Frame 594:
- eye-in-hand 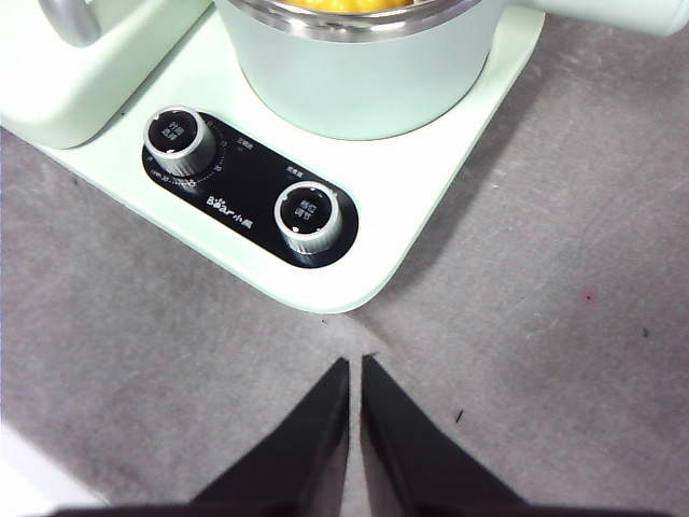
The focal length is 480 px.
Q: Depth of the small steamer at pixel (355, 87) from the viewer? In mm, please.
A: 237 mm
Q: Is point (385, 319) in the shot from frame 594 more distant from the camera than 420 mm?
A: no
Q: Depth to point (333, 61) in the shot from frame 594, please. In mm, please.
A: 221 mm
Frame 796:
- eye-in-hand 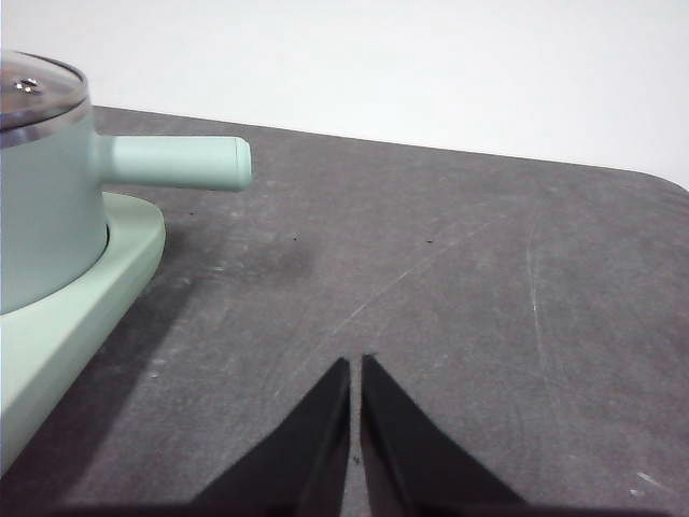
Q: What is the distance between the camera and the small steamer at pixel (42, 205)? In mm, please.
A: 232 mm
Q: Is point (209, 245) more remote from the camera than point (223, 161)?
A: yes
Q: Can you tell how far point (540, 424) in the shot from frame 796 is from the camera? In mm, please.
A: 283 mm
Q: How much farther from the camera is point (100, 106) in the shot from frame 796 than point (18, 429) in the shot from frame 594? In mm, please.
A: 417 mm
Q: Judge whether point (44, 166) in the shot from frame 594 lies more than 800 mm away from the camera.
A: no
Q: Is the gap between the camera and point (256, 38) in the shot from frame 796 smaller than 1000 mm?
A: yes
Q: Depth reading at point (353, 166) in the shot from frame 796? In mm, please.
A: 615 mm
